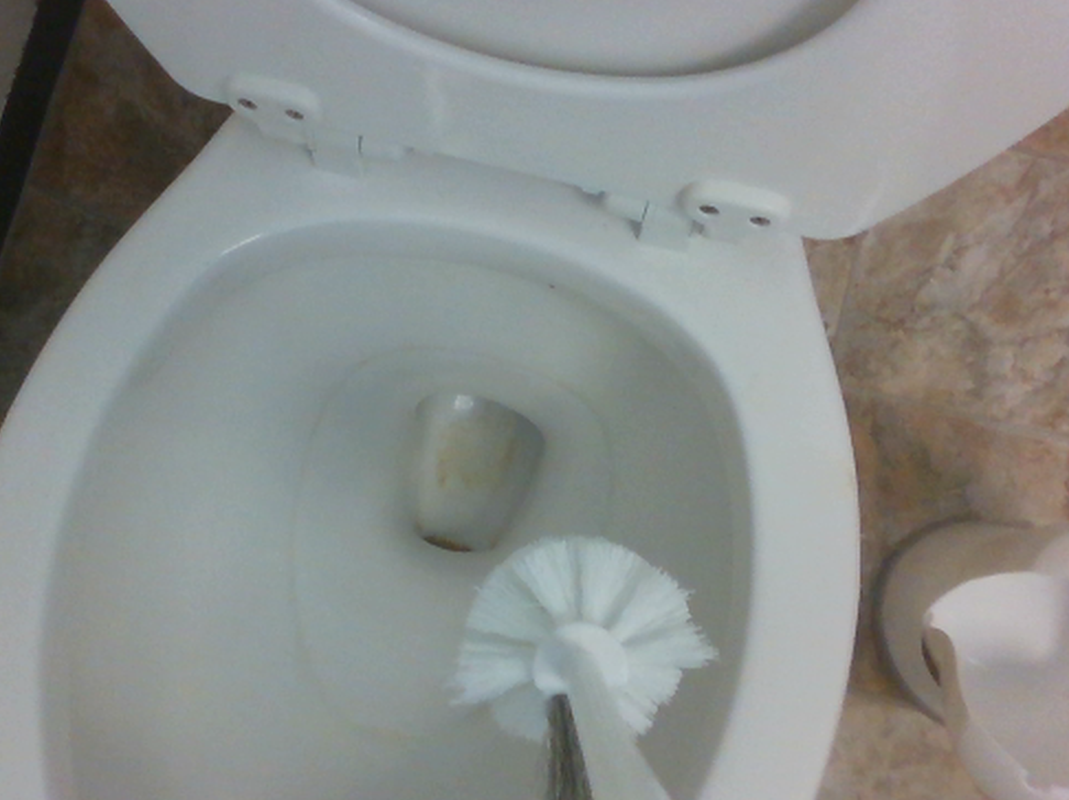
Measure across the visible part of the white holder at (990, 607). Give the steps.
Actual size ≈ 16.0 cm
Edge pixels: (990, 524), (990, 794)
Size in pixels = 794 − 524 = 270 px
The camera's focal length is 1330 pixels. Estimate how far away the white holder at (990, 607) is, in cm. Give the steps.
Distance from the camera = focal length × actual size / size in pixels = 1330 × 16.0 / 270 = 78.8 cm
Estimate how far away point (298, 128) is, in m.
0.528
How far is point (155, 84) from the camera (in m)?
0.947
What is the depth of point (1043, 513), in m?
0.870
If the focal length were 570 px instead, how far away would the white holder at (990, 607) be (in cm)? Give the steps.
Distance from the camera = focal length × actual size / size in pixels = 570 × 16.0 / 270 = 33.8 cm
